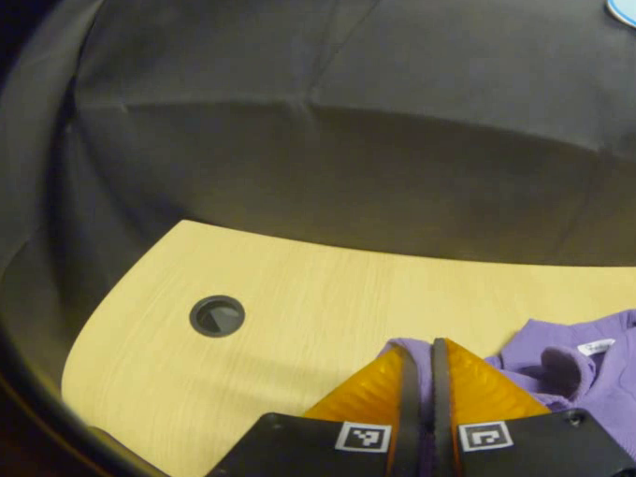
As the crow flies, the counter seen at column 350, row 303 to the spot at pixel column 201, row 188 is 10.7 inches.
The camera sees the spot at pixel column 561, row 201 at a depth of 10.2 inches.
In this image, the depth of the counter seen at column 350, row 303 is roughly 11.6 inches.
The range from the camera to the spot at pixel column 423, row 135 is 10.6 inches.
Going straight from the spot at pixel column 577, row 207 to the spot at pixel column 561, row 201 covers 1.1 inches.
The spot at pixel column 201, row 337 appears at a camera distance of 10.0 inches.
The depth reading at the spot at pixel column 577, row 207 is 10.0 inches.
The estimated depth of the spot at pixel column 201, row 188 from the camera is 15.9 inches.
